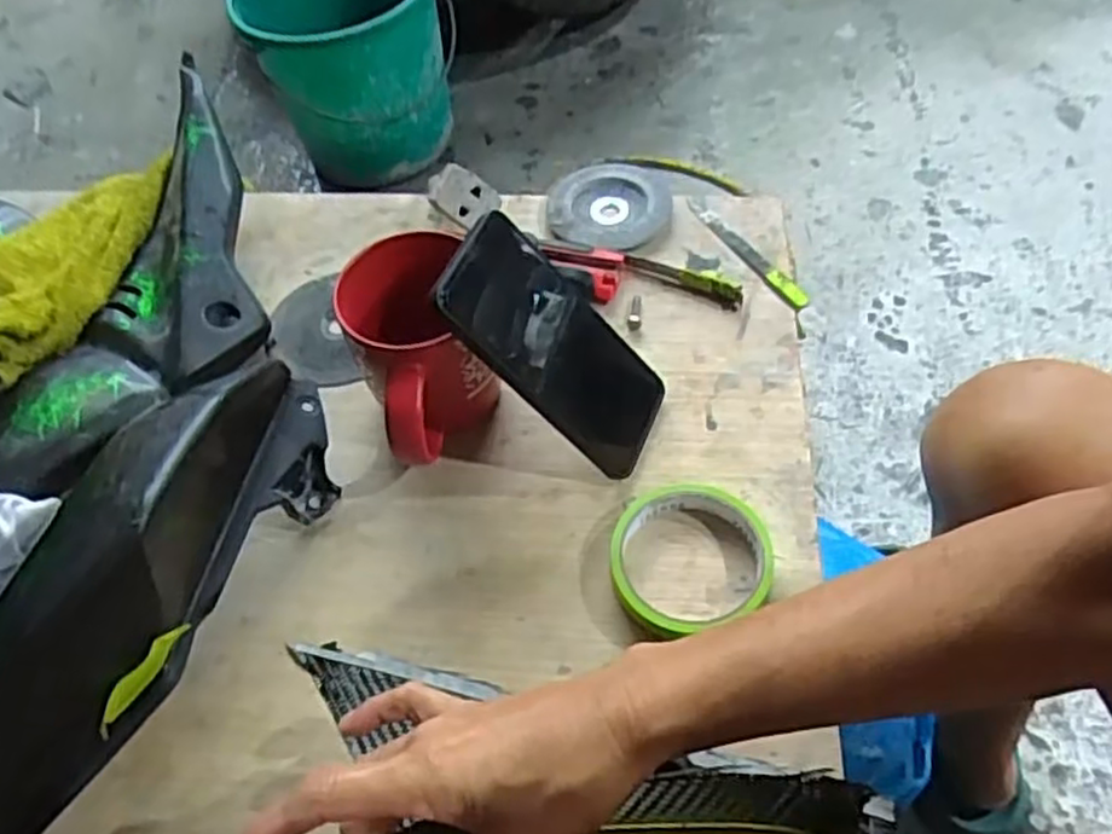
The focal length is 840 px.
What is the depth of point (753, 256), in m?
0.619
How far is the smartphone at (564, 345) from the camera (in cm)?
49.5
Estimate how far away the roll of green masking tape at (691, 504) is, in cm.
47.3
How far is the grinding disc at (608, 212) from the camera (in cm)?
64.8
